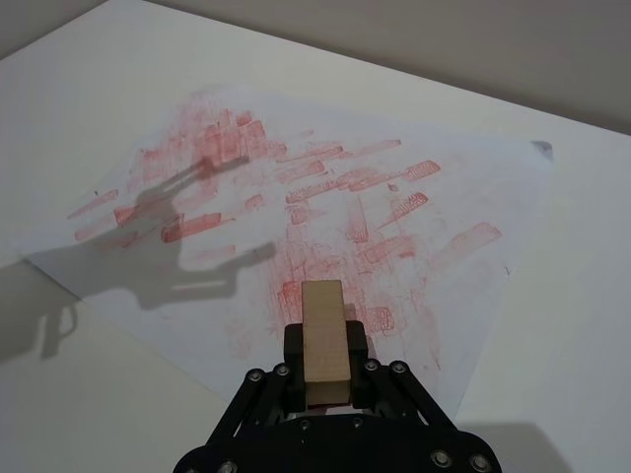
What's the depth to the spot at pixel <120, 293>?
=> 23.2 cm
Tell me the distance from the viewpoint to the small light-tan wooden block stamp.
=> 15.6 cm
